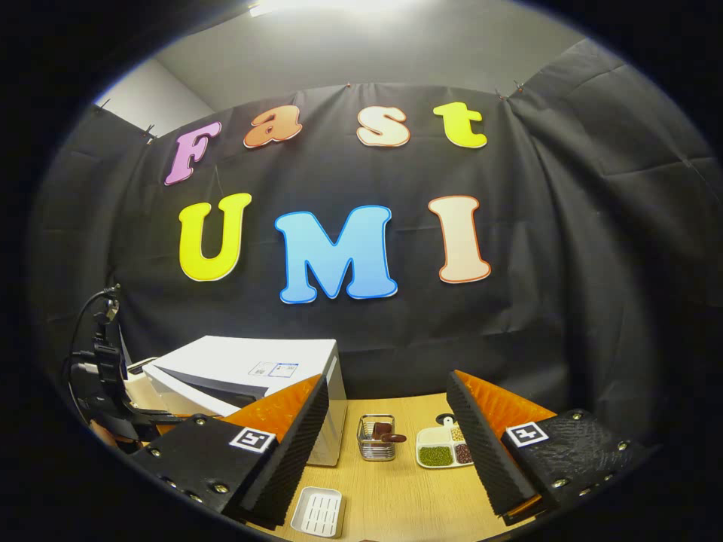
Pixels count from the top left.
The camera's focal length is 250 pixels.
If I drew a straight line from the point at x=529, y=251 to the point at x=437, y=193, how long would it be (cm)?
34.8 cm
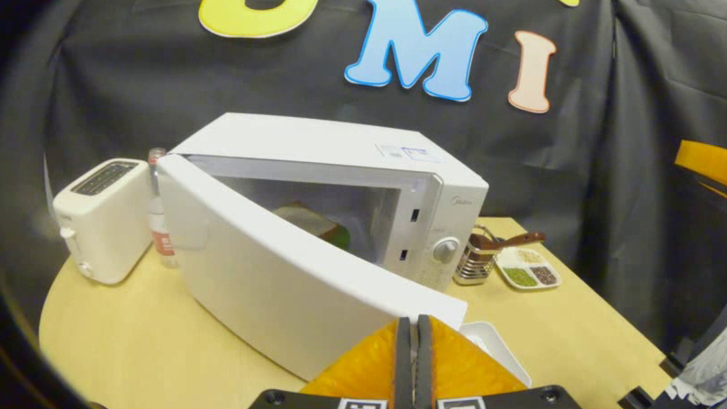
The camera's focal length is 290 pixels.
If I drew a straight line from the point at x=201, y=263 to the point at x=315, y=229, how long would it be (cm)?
29.7 cm
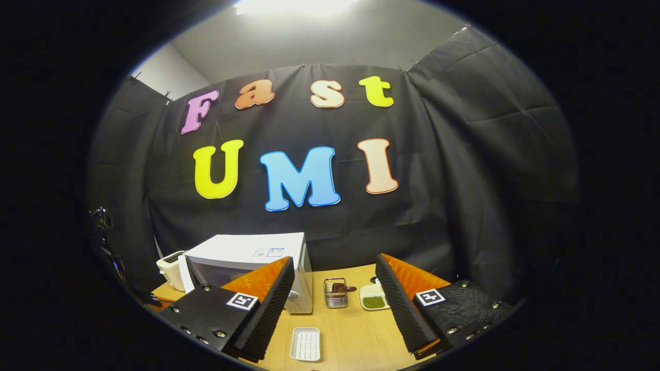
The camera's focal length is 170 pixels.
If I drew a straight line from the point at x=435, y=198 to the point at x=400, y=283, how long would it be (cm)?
75.2 cm
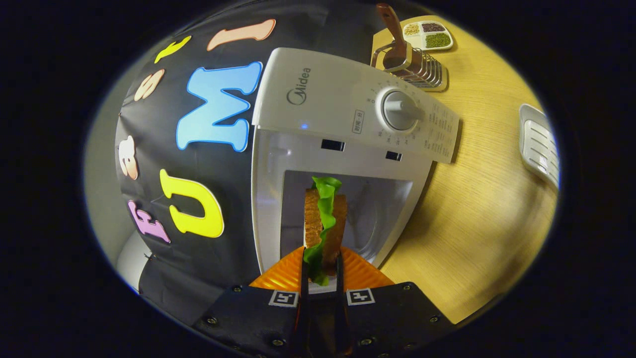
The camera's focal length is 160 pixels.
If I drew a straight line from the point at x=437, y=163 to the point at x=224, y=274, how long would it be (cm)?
96.3 cm
